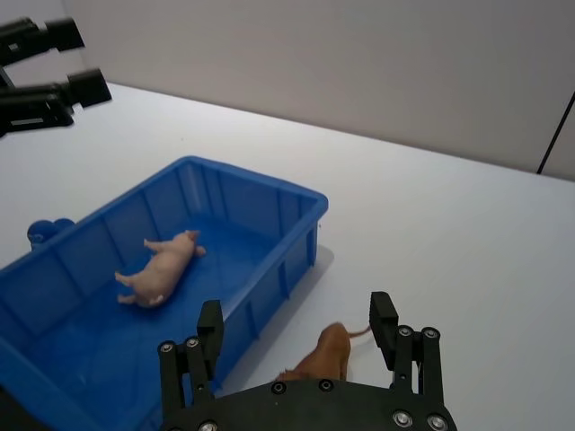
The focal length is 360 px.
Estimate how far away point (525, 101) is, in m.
0.422
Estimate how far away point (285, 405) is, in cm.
10.5
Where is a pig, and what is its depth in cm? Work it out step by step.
Position in the image: (154, 283)
Edge pixels: (125, 304), (189, 230)
Size in pixels = sqrt((189 - 125)^2 + (304 - 230)^2) = 98 px
Physical size ≈ 8.8 cm
Depth = focal length * physical size / size in pixels = 360 * 8.8 / 98 = 32.3 cm
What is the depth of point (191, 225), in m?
0.400
